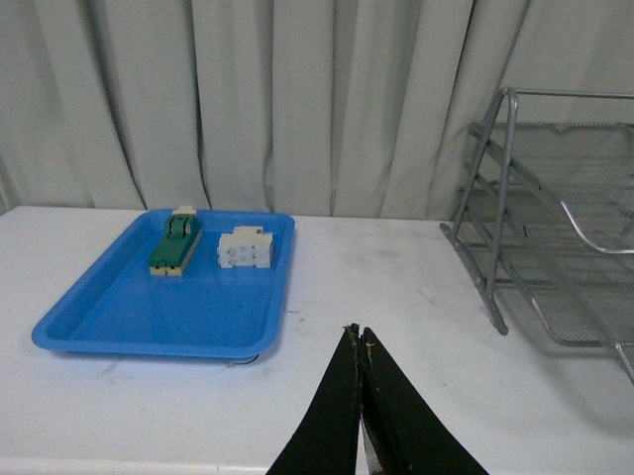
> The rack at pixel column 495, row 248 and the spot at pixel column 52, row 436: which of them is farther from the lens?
I think the rack at pixel column 495, row 248.
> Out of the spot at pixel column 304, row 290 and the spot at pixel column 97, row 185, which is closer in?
Looks like the spot at pixel column 304, row 290.
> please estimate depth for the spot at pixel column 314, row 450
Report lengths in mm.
62mm, roughly.
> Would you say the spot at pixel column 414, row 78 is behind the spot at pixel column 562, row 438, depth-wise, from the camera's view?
Yes
